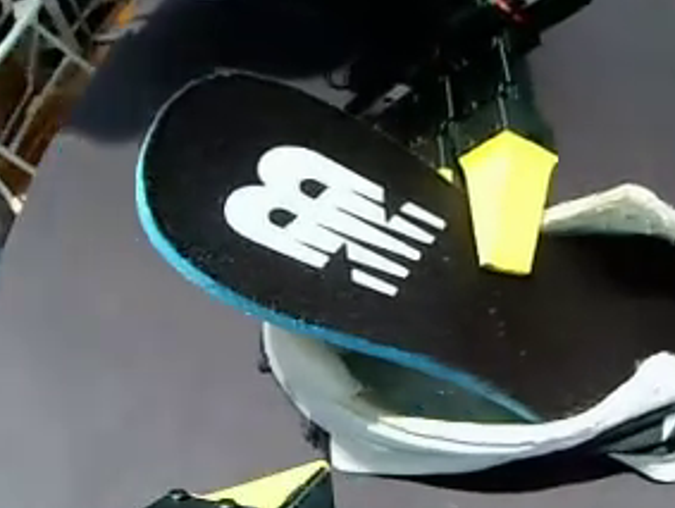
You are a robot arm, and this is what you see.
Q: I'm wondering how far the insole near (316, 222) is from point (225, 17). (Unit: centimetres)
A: ~35 cm
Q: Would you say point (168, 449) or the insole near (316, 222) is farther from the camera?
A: point (168, 449)
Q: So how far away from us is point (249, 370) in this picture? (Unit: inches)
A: ~10 in
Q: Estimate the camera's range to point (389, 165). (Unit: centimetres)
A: ~13 cm
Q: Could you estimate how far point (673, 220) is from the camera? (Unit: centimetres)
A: ~13 cm
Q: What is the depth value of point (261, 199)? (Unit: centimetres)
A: ~11 cm
